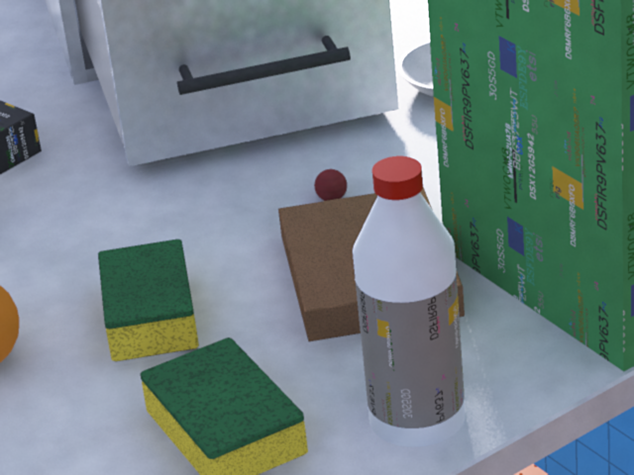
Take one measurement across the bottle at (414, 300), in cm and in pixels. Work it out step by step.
Real span ~ 6.1 cm
Edge pixels: (358, 305), (457, 297)
Apparent span = sqrt((457 - 358)**2 + (305 - 297)**2) = 99 px
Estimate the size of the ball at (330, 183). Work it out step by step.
Real span ~ 2.5 cm
Edge pixels: (314, 187), (346, 181)
Apparent span = sqrt((346 - 314)**2 + (187 - 181)**2) = 33 px
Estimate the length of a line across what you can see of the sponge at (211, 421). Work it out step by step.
Real span ~ 7.3 cm
Edge pixels: (179, 449), (267, 376)
Apparent span = sqrt((267 - 179)**2 + (449 - 376)**2) = 114 px
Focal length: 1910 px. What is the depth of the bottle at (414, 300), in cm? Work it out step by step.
Depth = focal length * real span / apparent span = 1910 * 6.1 / 99 = 117.7 cm
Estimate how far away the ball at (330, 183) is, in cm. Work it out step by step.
Depth = focal length * real span / apparent span = 1910 * 2.5 / 33 = 144.7 cm
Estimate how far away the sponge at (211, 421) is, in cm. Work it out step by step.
Depth = focal length * real span / apparent span = 1910 * 7.3 / 114 = 122.3 cm
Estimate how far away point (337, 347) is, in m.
1.31
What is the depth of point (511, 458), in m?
1.22
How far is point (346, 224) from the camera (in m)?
1.40
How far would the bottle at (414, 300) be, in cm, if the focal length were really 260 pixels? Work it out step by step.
Depth = focal length * real span / apparent span = 260 * 6.1 / 99 = 16.0 cm
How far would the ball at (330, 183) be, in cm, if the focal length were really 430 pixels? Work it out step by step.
Depth = focal length * real span / apparent span = 430 * 2.5 / 33 = 32.6 cm
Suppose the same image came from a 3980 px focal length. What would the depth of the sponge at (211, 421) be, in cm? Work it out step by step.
Depth = focal length * real span / apparent span = 3980 * 7.3 / 114 = 254.9 cm
